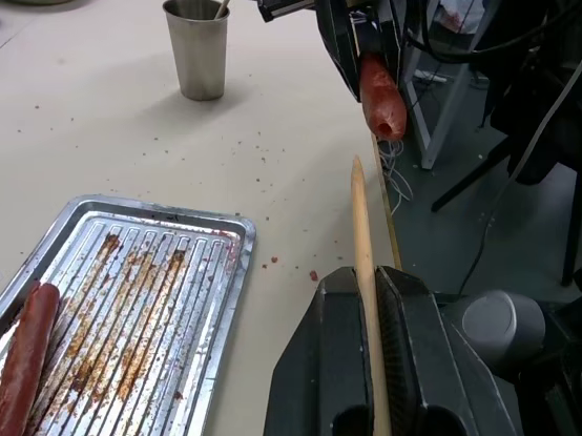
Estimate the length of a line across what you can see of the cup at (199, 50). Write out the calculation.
Actual size ≈ 4.9 cm
Endpoints: (173, 50), (225, 50)
Apparent size = 225 - 173 = 52 px
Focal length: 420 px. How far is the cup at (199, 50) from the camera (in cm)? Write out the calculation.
Depth = focal length * actual size / apparent size = 420 * 4.9 / 52 = 39.6 cm
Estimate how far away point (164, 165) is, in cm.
34.8
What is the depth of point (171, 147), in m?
0.37
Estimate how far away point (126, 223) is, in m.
0.30
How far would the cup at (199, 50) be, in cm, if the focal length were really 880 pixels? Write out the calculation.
Depth = focal length * actual size / apparent size = 880 * 4.9 / 52 = 82.9 cm
